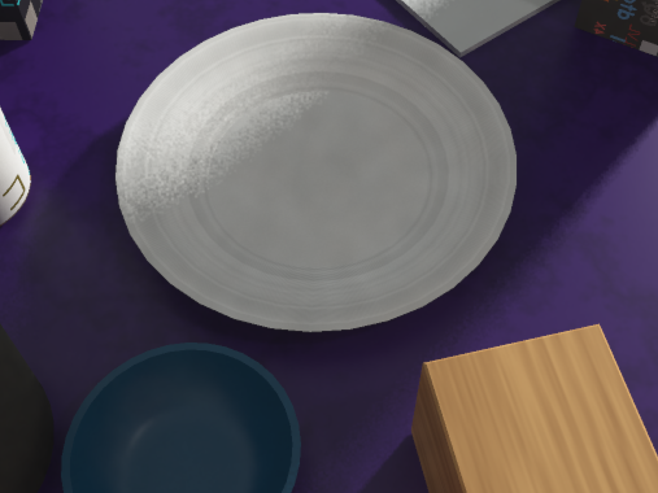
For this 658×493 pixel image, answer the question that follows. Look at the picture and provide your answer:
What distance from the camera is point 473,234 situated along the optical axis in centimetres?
38.5

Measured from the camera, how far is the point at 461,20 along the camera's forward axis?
0.471 meters

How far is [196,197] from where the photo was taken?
0.408 meters

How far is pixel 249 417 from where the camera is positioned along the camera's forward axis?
35.1 cm

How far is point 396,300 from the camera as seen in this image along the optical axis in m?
0.367

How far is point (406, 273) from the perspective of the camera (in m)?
0.379

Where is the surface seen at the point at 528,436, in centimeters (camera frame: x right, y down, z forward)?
(6.3, 6.0, 28.8)

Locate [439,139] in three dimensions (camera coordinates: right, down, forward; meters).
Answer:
(0.052, -0.050, 0.423)

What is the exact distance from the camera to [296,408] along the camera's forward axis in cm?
36.1

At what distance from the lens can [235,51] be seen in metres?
0.443

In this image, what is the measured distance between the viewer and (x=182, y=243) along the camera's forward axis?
1.270 feet

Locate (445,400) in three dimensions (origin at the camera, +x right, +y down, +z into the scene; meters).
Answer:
(0.038, 0.050, 0.295)
